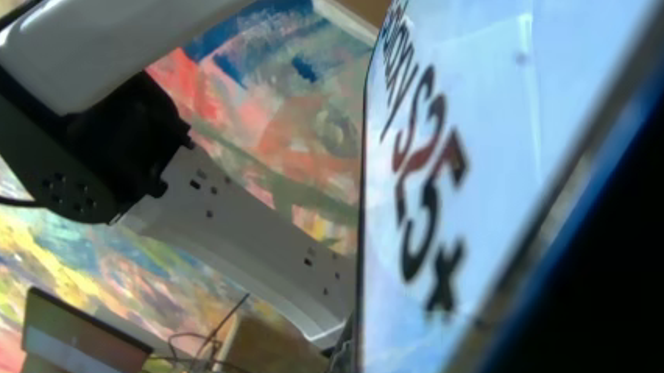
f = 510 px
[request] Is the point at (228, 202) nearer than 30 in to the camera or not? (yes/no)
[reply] yes
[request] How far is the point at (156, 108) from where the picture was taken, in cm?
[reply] That's 35.8 cm.
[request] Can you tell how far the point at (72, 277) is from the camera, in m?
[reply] Roughly 1.676 m.
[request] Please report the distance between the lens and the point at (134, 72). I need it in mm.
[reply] It's about 279 mm away.
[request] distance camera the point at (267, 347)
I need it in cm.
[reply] About 150.2 cm.
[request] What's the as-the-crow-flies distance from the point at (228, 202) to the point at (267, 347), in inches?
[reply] About 47.6 in.
